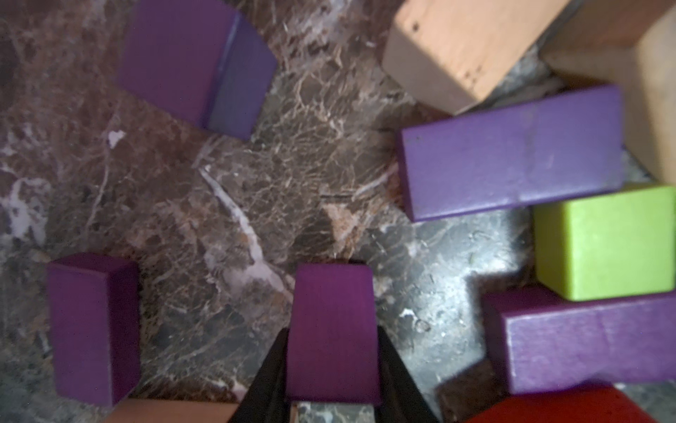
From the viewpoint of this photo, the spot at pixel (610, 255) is 7 centimetres away.
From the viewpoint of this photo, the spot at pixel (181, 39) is 6 centimetres away.
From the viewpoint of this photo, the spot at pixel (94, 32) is 10 centimetres away.
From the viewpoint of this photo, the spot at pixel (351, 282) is 9 centimetres away.
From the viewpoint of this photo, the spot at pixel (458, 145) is 7 centimetres away.
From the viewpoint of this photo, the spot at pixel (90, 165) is 10 centimetres away.
